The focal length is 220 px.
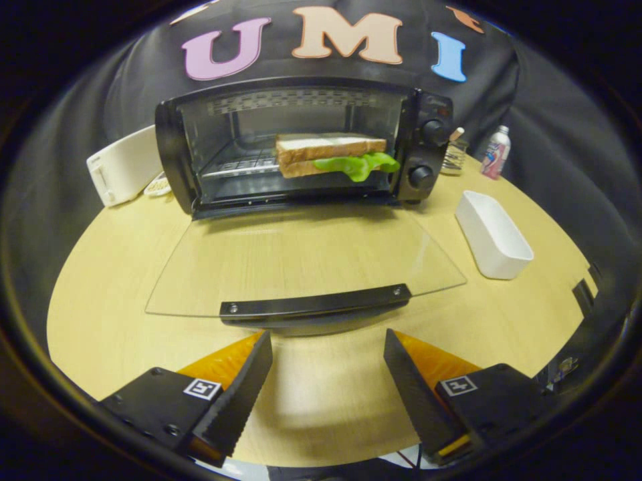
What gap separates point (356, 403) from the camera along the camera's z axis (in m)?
0.110

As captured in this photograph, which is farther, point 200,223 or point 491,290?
point 200,223

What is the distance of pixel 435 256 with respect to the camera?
224 millimetres

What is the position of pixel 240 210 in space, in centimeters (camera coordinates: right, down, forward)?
(-9.2, -4.0, 23.8)

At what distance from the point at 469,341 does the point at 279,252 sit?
21.4 cm

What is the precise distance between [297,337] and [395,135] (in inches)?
10.08

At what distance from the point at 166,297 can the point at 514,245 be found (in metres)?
0.387

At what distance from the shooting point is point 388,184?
25.8cm

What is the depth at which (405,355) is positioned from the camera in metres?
0.097

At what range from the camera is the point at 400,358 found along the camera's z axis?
0.100 meters

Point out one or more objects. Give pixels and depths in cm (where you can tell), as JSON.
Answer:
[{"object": "white rectangular dish", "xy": [493, 234]}, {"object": "small bottle", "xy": [495, 151], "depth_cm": 39.8}, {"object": "oven door", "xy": [299, 257], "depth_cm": 22.0}, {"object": "tabletop", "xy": [120, 280]}, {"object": "sandwich", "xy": [333, 157], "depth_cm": 20.5}, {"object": "toaster oven", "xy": [302, 147], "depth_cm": 19.4}]

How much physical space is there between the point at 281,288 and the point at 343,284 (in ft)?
0.185

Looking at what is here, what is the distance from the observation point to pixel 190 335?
14.7 cm

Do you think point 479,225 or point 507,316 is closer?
point 507,316

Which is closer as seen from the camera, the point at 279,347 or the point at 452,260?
the point at 279,347

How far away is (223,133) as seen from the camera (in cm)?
27.4

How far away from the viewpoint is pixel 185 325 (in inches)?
6.06

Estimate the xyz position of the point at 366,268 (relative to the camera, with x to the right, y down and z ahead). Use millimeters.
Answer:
(44, 32, 210)
